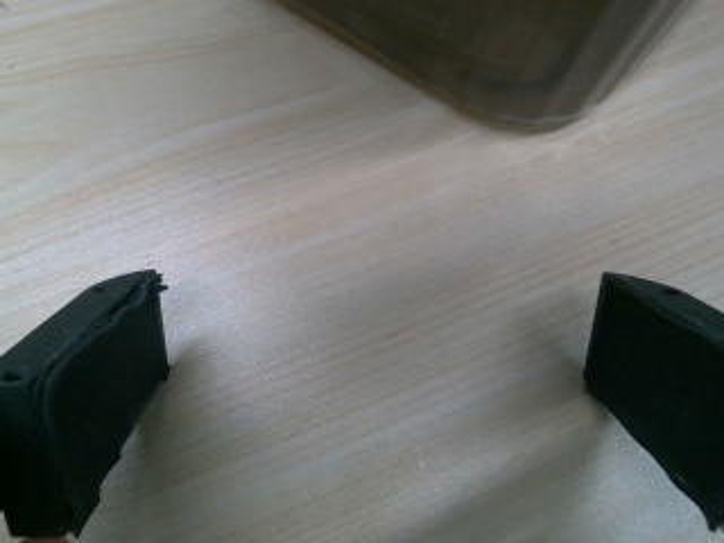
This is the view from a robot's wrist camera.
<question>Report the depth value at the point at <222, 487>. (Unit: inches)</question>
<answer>3.7</answer>
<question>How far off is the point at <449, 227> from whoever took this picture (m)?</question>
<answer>0.122</answer>
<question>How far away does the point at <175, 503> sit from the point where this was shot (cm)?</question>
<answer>9.1</answer>
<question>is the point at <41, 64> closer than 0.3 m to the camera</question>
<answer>yes</answer>
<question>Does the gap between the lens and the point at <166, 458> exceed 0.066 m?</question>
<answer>yes</answer>
